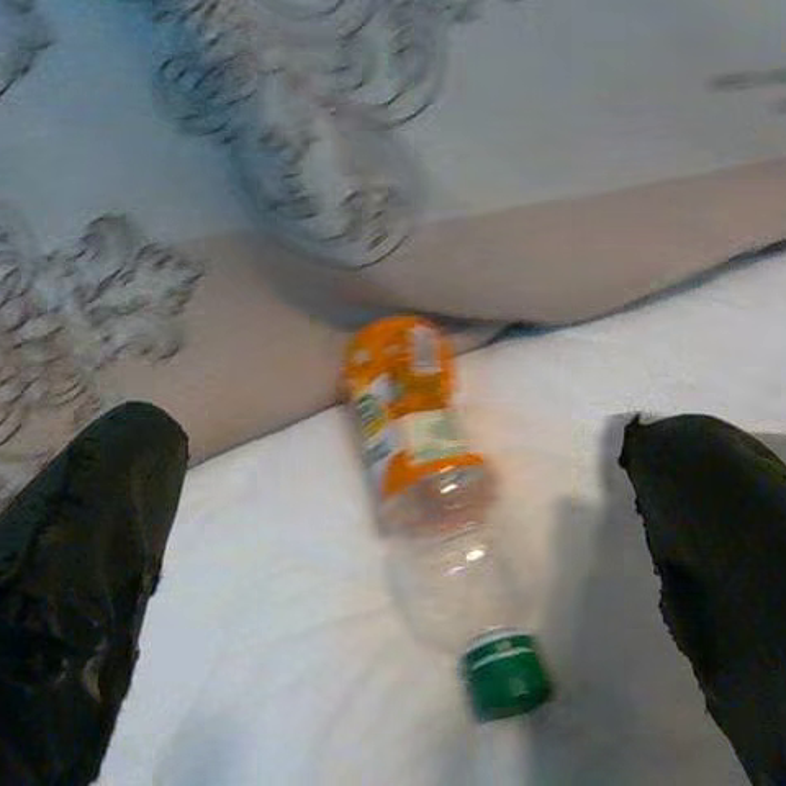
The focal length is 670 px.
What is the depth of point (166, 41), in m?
0.249
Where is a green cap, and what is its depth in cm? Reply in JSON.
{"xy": [505, 675], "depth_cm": 23.8}
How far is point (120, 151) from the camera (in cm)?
26.8
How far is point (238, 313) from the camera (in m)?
0.326
